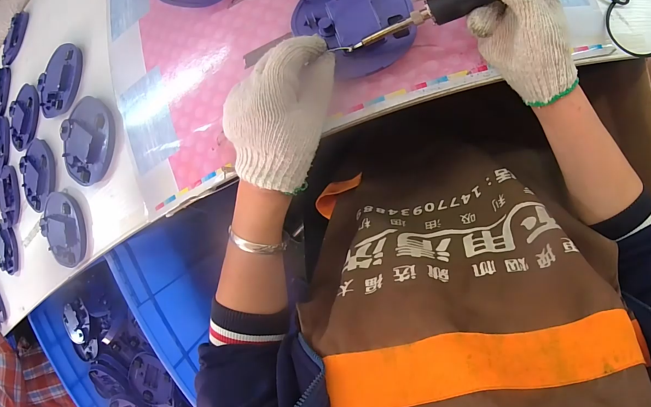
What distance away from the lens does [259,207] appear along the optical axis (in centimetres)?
27.9

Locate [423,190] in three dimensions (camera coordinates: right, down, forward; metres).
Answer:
(0.106, -0.015, 0.354)

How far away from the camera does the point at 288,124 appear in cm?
24.1

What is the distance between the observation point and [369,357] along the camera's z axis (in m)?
0.190

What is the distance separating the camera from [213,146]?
325 millimetres

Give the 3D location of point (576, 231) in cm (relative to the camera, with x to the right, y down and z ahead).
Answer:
(22.0, 2.0, 23.8)

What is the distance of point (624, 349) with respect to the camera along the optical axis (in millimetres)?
119

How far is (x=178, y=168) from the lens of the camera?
1.110 feet

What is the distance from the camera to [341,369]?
0.635 ft

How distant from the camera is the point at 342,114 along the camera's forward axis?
0.962 ft

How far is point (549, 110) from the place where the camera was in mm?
228

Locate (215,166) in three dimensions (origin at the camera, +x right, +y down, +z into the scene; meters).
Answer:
(-0.113, -0.039, 0.328)
